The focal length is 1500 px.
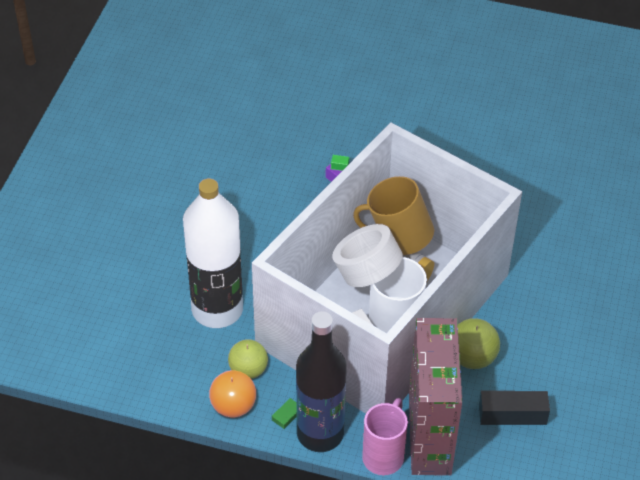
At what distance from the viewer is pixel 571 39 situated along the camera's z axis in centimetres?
298.9

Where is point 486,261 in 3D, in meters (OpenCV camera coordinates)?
(0.273, 0.035, 2.457)

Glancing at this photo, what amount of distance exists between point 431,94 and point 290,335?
0.696 metres

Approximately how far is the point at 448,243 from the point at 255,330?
0.394 metres

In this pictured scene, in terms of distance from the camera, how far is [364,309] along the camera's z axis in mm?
2552

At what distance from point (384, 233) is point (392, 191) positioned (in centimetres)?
12.0

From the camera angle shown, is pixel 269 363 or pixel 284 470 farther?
pixel 284 470

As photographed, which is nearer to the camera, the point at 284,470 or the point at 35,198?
the point at 35,198

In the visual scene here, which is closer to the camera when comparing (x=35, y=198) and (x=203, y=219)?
(x=203, y=219)

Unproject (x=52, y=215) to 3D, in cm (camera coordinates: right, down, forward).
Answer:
(-47.9, -4.4, 268.4)

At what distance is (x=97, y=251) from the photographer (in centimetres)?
263.2

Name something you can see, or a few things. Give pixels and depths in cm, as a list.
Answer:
- bottle (320, 389): 223.7 cm
- mug (400, 213): 247.0 cm

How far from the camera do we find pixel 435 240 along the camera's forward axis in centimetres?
264.7

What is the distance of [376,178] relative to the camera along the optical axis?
2.562m

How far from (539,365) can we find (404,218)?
1.086 feet

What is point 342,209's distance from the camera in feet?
8.209

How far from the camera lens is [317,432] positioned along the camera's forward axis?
2.329 m

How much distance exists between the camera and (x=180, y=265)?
2.613 m
